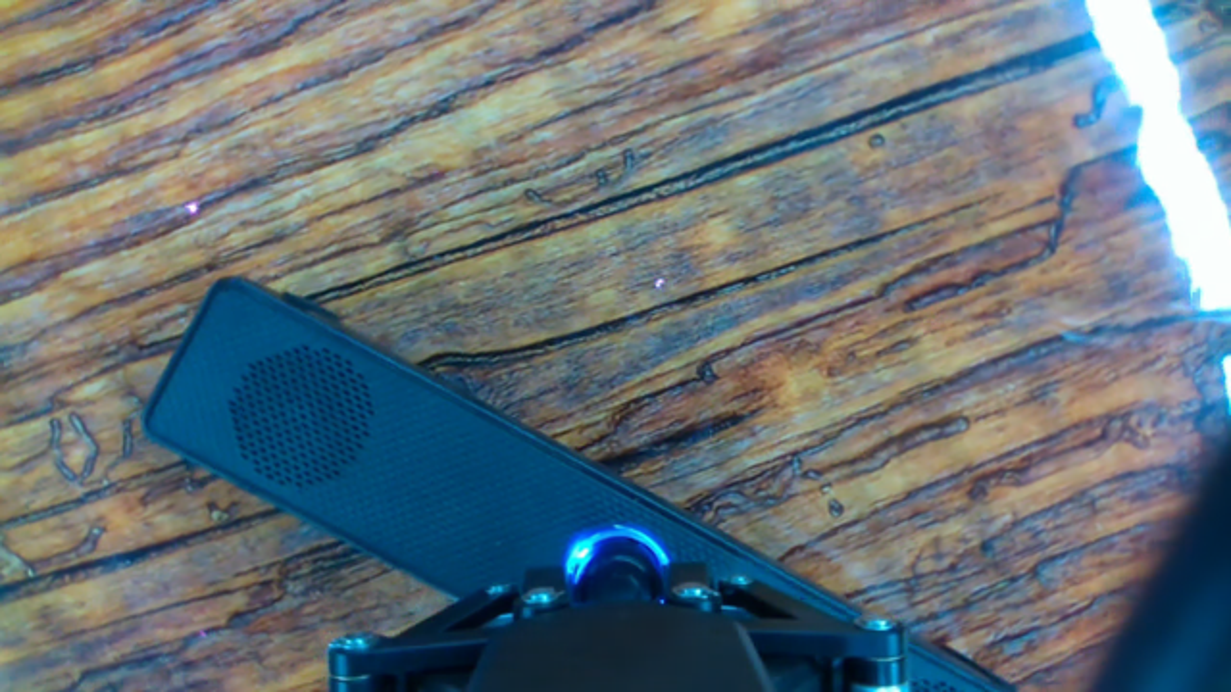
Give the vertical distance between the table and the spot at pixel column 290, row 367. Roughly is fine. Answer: Its height is 55 mm.
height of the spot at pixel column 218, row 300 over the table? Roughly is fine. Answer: It's 54 mm up.
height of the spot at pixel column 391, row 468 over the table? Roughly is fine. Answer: It's 57 mm up.
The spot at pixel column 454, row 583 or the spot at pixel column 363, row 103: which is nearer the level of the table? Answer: It's the spot at pixel column 363, row 103.
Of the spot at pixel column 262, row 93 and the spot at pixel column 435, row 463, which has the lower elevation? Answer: It's the spot at pixel column 262, row 93.
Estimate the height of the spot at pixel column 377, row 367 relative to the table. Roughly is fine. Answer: It's 55 mm up.
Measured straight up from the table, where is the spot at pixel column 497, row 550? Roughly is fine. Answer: Its height is 56 mm.
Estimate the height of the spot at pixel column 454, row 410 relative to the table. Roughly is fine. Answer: Its height is 55 mm.
